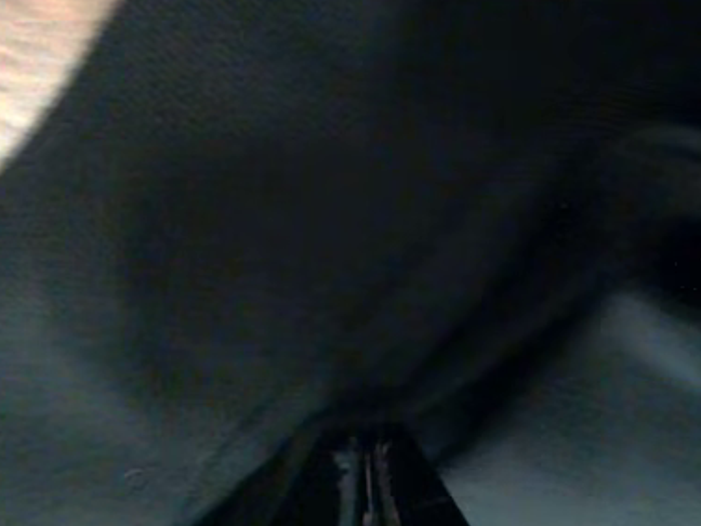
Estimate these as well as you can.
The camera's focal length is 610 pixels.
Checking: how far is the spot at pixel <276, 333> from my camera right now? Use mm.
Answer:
About 103 millimeters from the camera.
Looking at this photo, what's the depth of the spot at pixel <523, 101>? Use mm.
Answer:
The camera is 95 millimeters from the spot at pixel <523, 101>.
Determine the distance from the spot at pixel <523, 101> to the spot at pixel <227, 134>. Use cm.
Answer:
About 4.7 centimeters apart.
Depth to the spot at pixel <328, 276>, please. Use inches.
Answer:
Somewhere near 4.0 inches.
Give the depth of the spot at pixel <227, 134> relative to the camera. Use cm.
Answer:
Around 9.5 centimeters.
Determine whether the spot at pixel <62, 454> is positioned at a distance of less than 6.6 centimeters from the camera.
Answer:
No
